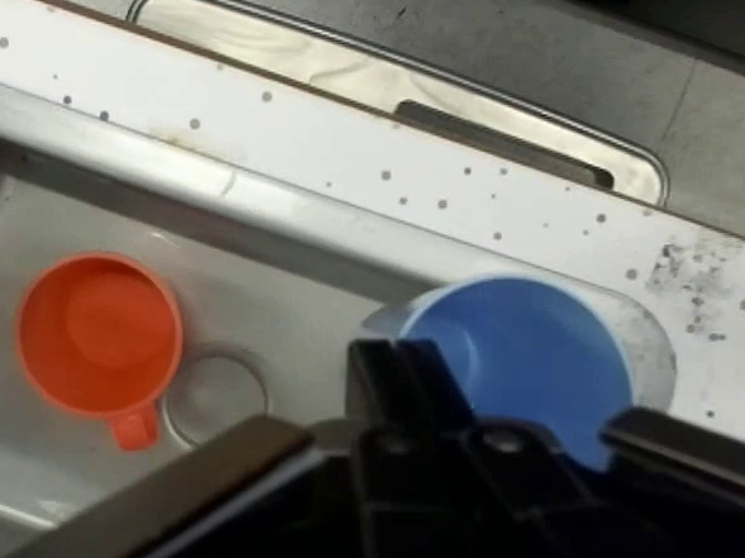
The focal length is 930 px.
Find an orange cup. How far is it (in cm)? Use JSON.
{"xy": [99, 315], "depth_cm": 35.8}
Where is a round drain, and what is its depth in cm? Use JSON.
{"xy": [217, 395], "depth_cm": 36.5}
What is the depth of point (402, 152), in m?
0.28
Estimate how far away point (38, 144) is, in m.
0.28
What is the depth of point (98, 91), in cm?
28.0
